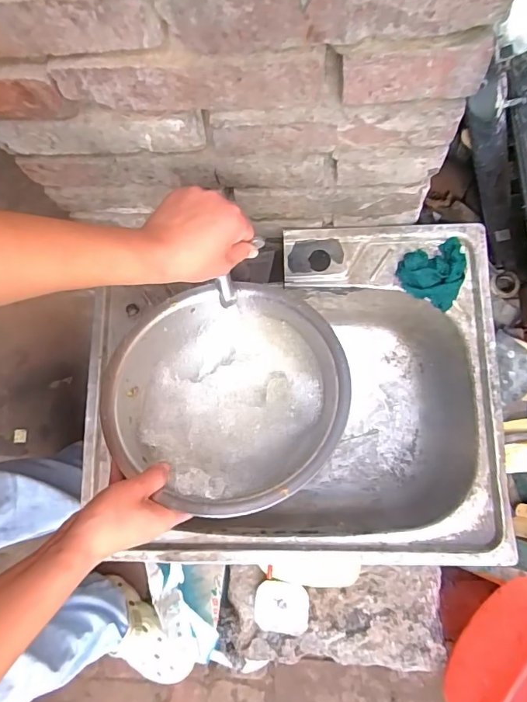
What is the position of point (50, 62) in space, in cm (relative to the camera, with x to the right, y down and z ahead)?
(-18.5, -25.0, 39.5)

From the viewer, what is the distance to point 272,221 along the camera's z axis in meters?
0.634

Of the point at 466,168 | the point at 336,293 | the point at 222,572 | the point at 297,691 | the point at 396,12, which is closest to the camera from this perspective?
the point at 396,12

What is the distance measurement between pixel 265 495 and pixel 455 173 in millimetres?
973

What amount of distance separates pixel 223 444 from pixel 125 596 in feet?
2.137

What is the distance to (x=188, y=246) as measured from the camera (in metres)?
0.393

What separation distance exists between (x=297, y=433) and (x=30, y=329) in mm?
869

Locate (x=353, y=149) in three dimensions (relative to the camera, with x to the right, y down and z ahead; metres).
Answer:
(0.093, -0.209, 0.473)

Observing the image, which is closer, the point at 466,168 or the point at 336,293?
the point at 336,293

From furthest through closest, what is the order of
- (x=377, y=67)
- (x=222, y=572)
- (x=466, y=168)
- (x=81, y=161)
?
(x=466, y=168) > (x=222, y=572) > (x=81, y=161) > (x=377, y=67)

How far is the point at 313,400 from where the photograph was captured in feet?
1.758

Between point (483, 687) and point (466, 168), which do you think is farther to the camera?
point (466, 168)

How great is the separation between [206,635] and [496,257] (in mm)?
911

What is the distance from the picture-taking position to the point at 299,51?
1.187 feet

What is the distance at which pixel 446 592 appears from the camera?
951 mm

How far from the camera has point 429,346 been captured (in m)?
0.716

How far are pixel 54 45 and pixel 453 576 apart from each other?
1086 mm

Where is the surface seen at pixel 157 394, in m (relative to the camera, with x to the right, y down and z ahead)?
(-0.130, 0.053, 0.561)

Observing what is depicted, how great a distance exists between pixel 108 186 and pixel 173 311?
7.51 inches

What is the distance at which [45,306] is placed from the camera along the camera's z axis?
3.745 feet

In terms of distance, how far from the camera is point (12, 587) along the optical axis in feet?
1.116

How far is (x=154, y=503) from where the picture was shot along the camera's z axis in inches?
17.13

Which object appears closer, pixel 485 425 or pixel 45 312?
pixel 485 425
